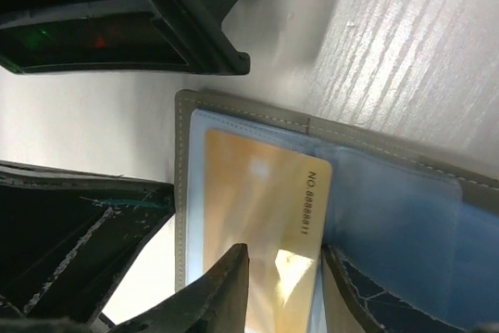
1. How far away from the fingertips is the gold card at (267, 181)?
I estimate 1.0 in.
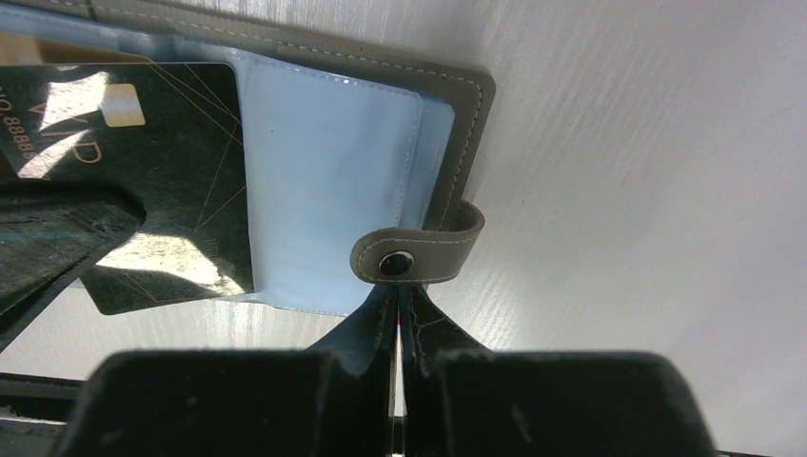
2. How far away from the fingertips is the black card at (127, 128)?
I estimate 3.6 in.
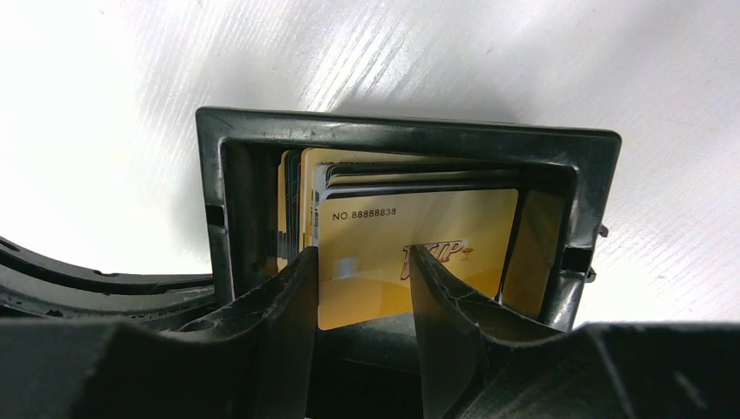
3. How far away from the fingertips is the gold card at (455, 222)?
I estimate 1.5 in.
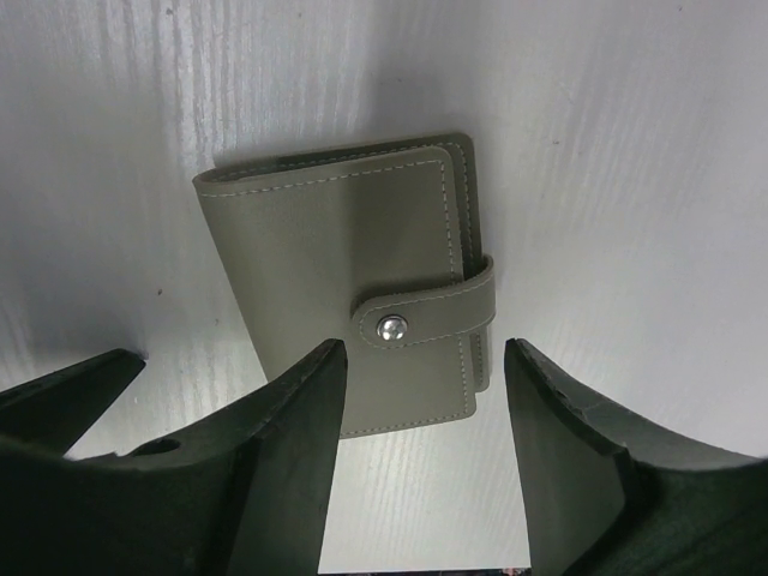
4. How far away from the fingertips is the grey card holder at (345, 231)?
I estimate 1.6 in.
